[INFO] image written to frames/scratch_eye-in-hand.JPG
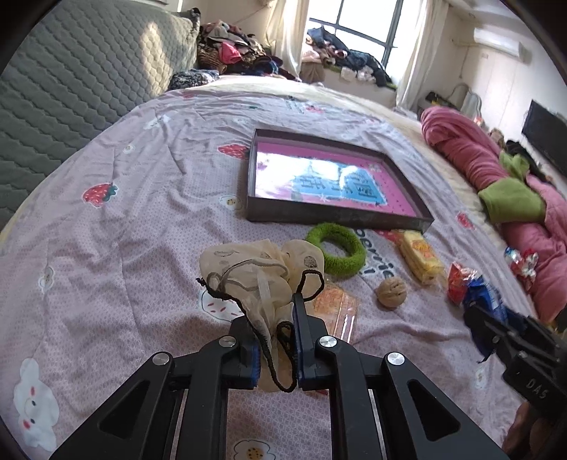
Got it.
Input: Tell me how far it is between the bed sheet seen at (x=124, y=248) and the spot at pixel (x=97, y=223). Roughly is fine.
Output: roughly 7 cm
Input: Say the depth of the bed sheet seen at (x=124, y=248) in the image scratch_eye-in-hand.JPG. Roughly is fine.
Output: roughly 20 cm
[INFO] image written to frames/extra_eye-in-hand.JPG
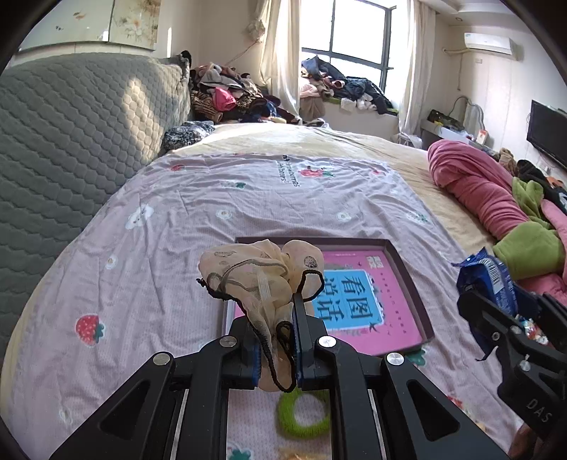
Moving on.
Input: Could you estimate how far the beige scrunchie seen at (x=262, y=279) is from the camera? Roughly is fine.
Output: roughly 10 cm
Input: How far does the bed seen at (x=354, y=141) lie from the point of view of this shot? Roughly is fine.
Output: roughly 115 cm
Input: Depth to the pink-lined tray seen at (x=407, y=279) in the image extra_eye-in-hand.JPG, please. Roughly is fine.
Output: roughly 34 cm
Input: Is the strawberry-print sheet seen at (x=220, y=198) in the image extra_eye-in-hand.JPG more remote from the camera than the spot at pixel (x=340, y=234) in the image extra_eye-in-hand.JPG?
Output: yes
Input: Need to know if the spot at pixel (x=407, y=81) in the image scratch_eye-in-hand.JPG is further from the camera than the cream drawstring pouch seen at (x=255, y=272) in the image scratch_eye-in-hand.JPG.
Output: yes
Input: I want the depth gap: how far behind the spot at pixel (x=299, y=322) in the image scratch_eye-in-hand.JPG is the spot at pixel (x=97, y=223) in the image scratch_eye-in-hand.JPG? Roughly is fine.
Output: roughly 12 cm
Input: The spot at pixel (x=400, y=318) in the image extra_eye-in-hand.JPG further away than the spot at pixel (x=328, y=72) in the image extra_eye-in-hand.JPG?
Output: no
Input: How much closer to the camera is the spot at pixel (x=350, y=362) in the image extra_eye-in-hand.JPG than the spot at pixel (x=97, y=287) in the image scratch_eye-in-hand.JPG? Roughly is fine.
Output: 9 cm
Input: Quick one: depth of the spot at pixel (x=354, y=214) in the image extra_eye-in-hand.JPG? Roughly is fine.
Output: roughly 50 cm
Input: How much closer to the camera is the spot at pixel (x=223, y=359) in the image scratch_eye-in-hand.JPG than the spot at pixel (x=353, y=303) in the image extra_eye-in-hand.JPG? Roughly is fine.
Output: 26 cm
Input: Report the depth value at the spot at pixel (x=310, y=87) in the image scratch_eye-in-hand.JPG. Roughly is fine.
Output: roughly 119 cm
